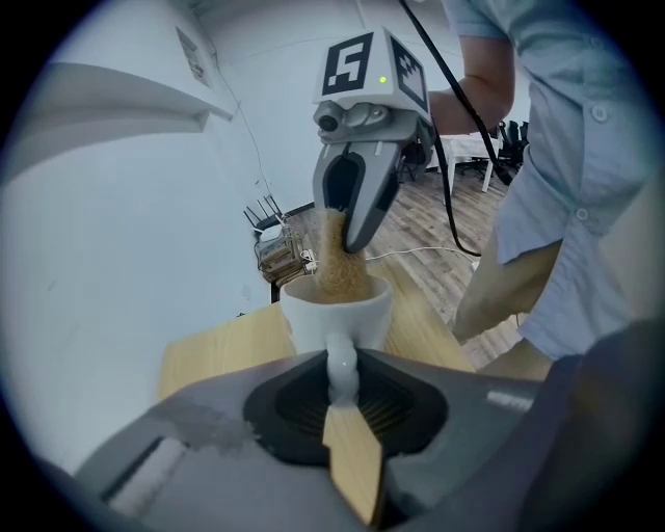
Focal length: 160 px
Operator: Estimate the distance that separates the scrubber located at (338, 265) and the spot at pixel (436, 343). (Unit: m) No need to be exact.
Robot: 0.15 m.
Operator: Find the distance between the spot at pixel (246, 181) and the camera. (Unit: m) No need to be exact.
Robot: 1.30 m.
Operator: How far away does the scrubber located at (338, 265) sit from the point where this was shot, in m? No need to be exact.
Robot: 0.15 m.
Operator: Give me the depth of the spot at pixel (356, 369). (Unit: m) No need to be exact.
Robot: 0.08 m.
